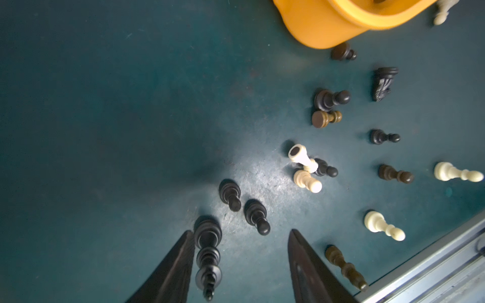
Where, left or right, would the dark pawn at (388, 174) be in a left-right mirrored copy of the picture?

left

Panning which way, left or right, would carry the black pawn at (379, 137) out of view before it ever reaches the centre?

left

The dark pawn at (388, 174) would fall on which page of a book spread, left or right, if the image is printed mirrored?

left

